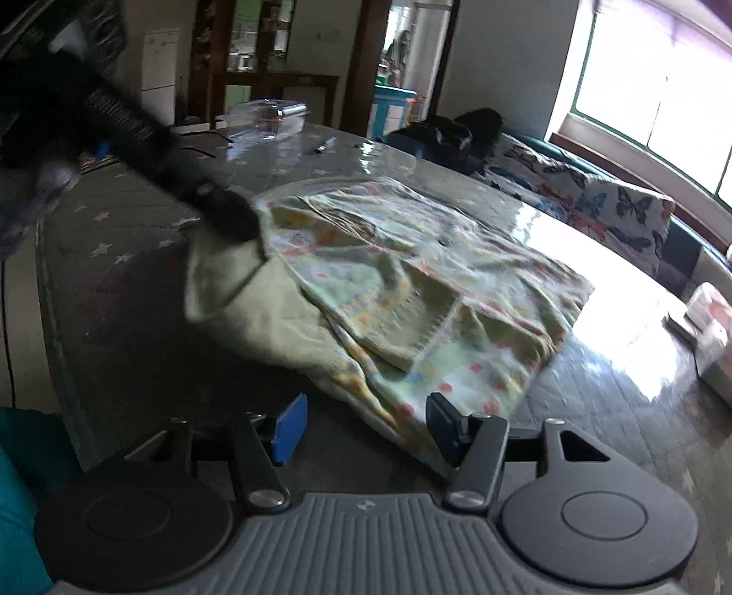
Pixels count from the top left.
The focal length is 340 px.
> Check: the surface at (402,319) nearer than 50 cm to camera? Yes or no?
Yes
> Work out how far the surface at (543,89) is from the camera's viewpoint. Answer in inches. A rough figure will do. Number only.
60
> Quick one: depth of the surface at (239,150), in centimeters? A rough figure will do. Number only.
53
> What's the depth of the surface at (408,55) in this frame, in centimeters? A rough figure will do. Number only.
335
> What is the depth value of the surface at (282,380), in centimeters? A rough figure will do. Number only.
20
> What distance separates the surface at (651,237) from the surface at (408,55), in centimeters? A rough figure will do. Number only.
368
